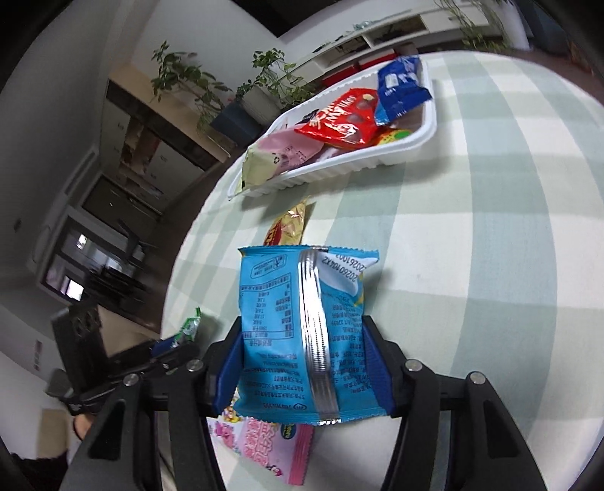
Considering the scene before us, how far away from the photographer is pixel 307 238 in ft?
0.633

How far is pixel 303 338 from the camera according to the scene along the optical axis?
3.73 inches

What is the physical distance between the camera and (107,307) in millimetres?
2029

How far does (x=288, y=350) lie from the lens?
0.095 meters

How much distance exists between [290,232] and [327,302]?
0.307 feet

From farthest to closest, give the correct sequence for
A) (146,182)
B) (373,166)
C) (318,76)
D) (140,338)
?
(146,182) > (318,76) > (140,338) > (373,166)

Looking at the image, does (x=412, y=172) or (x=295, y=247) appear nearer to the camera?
(x=295, y=247)

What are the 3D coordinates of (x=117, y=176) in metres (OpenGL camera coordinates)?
(-4.055, 1.890, -3.576)

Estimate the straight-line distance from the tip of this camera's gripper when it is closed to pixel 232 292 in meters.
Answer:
0.128

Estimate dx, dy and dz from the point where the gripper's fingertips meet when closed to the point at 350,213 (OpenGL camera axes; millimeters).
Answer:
(36, 75, -47)

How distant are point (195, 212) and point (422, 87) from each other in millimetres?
2840

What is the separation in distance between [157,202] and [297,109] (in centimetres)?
519.0

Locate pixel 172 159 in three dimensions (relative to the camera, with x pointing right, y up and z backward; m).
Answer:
(-2.086, 1.647, -3.022)

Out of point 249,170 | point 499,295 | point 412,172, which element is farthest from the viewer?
point 249,170

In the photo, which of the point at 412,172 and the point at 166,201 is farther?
the point at 166,201

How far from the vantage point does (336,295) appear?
0.370 ft

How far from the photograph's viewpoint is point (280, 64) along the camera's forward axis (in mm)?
1466

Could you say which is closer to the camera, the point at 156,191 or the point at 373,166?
the point at 373,166

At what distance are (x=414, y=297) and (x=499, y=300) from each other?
48 millimetres

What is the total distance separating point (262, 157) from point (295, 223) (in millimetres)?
68

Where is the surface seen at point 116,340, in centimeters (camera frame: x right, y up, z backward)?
(-100.6, -42.3, -89.7)

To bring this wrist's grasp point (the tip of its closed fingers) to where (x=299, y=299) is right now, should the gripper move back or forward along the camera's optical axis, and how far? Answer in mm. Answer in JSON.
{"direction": "back", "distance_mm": 28}

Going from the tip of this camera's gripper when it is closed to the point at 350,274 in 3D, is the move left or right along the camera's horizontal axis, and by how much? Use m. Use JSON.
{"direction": "right", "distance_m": 0.023}

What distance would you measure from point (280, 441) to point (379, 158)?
20.8cm

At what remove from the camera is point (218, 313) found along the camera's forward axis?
0.231 meters

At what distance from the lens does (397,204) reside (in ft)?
0.492

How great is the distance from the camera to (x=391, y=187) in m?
0.161
